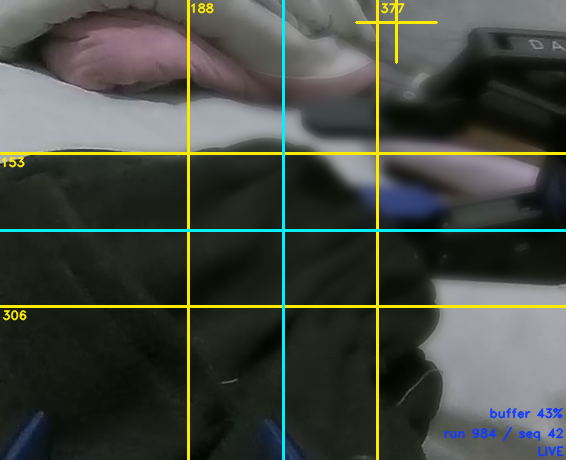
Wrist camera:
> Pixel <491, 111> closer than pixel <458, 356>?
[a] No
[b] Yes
[b] Yes
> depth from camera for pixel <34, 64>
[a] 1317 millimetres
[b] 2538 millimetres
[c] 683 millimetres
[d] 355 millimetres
[c] 683 millimetres
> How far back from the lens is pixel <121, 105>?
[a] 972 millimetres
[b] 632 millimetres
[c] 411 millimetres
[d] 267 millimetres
[b] 632 millimetres
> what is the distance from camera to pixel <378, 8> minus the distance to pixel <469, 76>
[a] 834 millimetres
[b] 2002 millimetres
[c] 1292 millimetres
[a] 834 millimetres
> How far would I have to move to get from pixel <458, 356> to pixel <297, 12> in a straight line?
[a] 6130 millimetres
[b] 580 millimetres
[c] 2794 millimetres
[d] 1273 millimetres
[b] 580 millimetres
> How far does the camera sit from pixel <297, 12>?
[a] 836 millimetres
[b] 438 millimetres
[a] 836 millimetres
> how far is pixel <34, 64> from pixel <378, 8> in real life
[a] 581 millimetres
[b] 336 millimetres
[a] 581 millimetres
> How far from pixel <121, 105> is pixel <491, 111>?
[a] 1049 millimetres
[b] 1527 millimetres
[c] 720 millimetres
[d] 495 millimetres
[d] 495 millimetres
